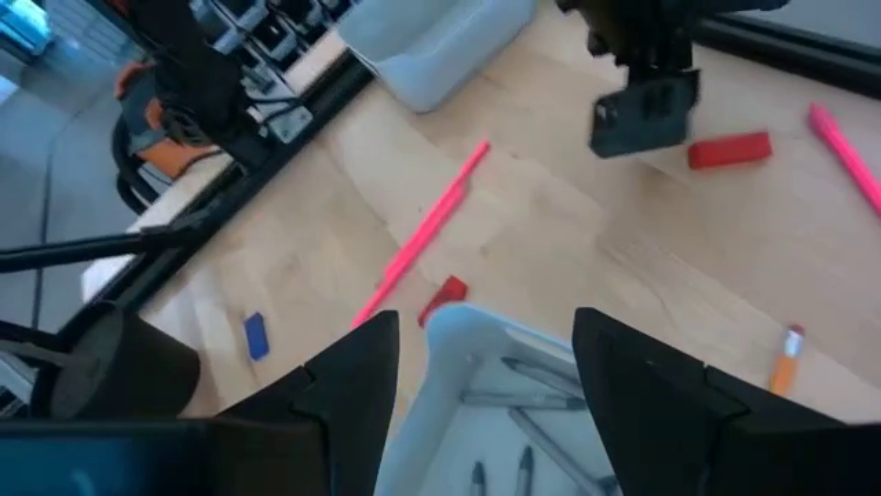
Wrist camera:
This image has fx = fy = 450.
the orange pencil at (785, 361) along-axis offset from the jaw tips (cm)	11
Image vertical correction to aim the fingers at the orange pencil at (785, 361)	down
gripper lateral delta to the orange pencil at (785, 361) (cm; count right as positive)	+18
